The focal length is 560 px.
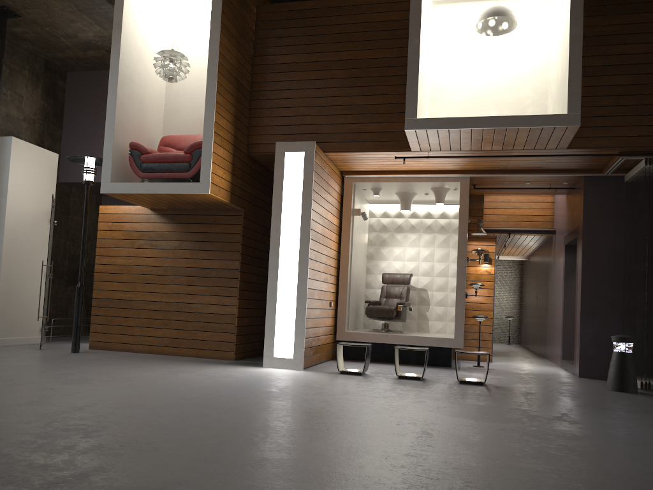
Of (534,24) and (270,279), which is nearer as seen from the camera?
(270,279)

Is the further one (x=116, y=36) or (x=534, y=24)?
(x=534, y=24)

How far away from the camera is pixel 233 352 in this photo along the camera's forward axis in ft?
27.1

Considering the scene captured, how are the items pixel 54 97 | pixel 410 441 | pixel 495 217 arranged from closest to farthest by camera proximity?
pixel 410 441, pixel 54 97, pixel 495 217

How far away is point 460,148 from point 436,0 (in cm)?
274

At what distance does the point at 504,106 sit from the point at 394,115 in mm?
1747

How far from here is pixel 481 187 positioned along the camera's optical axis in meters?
9.60

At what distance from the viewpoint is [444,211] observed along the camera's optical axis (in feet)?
34.6

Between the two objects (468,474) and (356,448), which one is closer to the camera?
(468,474)

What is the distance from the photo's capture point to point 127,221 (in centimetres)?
882

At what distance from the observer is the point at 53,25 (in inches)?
353

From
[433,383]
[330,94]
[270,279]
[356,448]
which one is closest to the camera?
[356,448]

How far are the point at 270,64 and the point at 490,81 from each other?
3.29 m

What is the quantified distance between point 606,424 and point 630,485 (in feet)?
6.12

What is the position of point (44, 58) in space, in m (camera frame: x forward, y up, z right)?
(10.24, 3.89, -5.12)

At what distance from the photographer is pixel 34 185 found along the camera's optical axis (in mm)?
9120

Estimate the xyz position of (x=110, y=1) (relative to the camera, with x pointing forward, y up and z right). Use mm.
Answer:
(8166, 3926, -3130)

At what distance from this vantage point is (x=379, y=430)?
4.03 m

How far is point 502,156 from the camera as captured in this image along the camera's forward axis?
7602 mm

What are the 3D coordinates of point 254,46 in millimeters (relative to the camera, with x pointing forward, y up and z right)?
(8509, 3418, -1090)

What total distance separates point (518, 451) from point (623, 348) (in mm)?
4179

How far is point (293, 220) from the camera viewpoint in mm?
7657

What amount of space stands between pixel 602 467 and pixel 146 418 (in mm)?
2978
